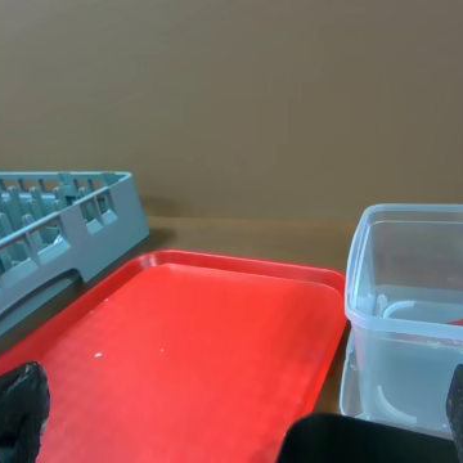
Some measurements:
(1) The gripper must shift which way to line up with the red tray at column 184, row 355, left or right?
Solution: Left.
(2) Looking down the gripper's axis, how far ahead of the tips is the red tray?
Solution: Roughly 23.2 cm.
